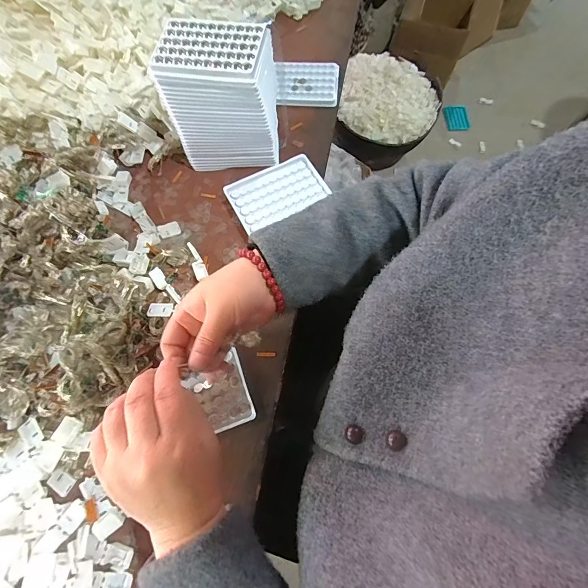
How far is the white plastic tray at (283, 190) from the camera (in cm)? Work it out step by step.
Endpoints: (234, 212), (318, 172)
Actual size: about 13.1 cm
Size in the image = sqrt((318 - 234)^2 + (212 - 172)^2) = 93 px
Focal length: about 340 px
Distance from the camera = focal length * actual size / size in the image = 340 * 13.1 / 93 = 47.9 cm
